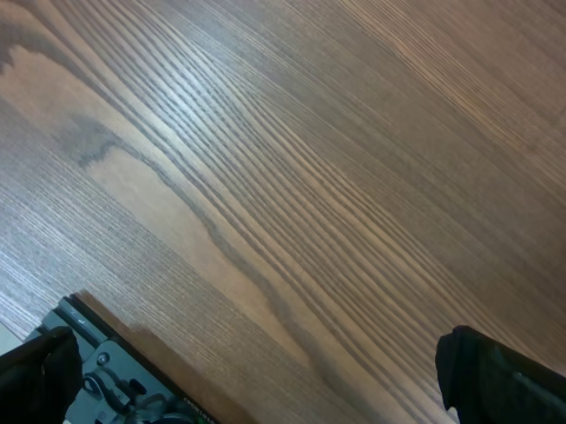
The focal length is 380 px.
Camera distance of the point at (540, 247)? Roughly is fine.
36 centimetres.
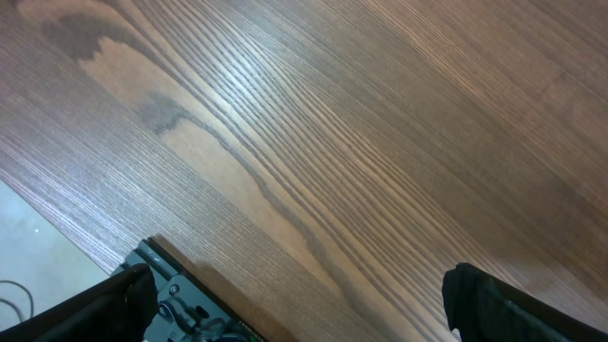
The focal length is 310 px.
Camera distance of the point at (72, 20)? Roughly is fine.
35 centimetres.
